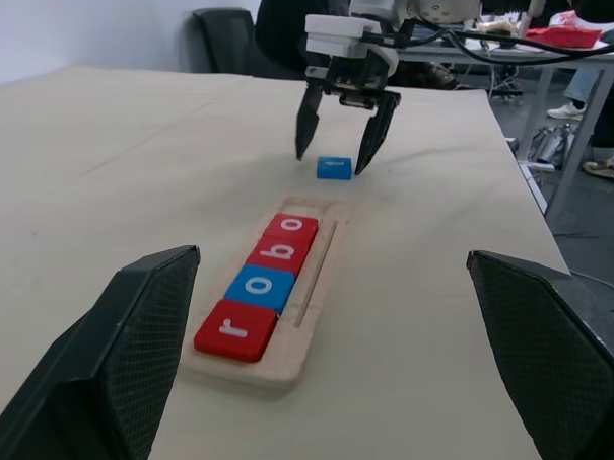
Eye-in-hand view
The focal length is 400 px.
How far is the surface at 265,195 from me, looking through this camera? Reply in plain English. The distance from the camera to the surface at 265,195 is 34.5 cm.
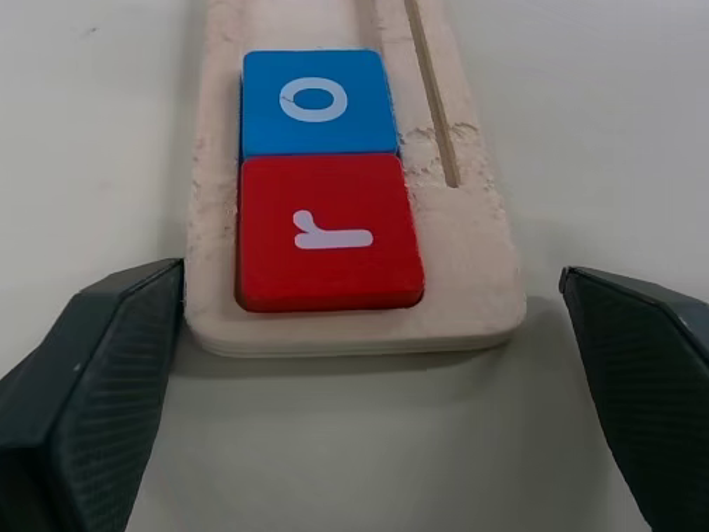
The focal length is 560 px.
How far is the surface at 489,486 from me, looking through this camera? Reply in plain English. The distance from the camera to the surface at 489,486 is 9.0 cm.
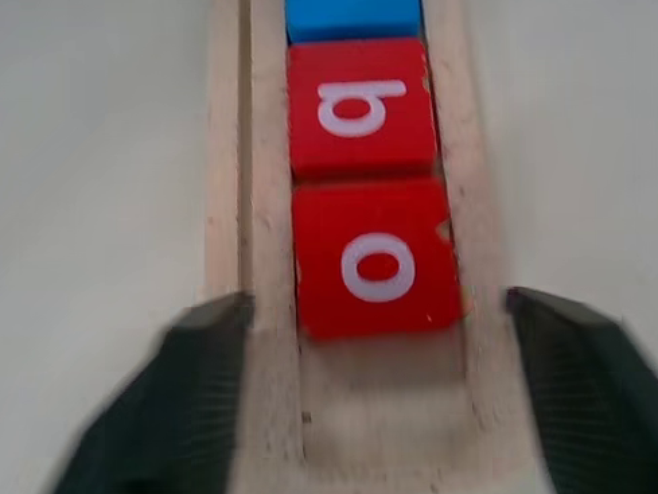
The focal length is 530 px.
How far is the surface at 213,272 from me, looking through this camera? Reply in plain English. The distance from the camera to the surface at 213,272 is 11.8 cm.
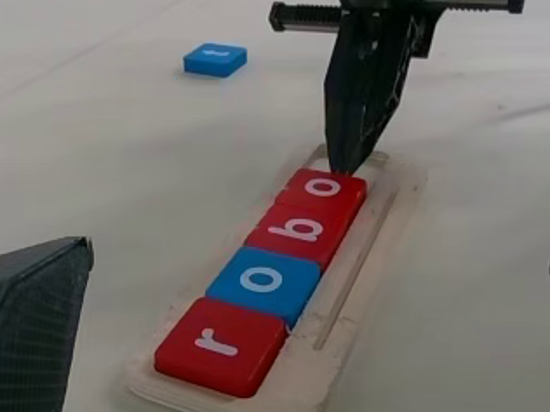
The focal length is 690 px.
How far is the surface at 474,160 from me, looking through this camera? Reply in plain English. The distance from the camera to the surface at 474,160 is 33.2 cm.
